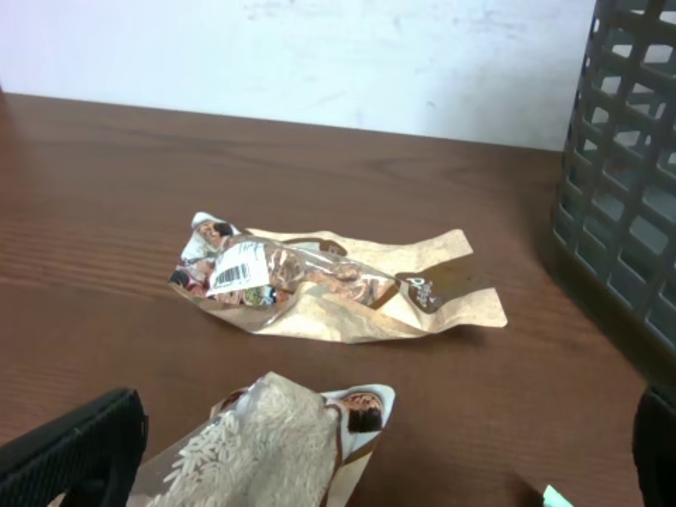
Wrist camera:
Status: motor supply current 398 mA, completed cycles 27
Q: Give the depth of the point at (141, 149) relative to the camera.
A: 531 mm
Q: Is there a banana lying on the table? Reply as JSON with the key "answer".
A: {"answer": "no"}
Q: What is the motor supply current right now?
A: The motor supply current is 398 mA.
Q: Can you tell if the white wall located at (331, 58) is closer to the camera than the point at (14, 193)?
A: nope
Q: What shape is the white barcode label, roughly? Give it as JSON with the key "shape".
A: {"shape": "rectangular"}
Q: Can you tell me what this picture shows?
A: A dark brown wooden surface holds a crumpled, partly see-through food packet with a barcode, with another packet and a fluffy white item in front, a grey perforated basket on the right and a pale wall behind.
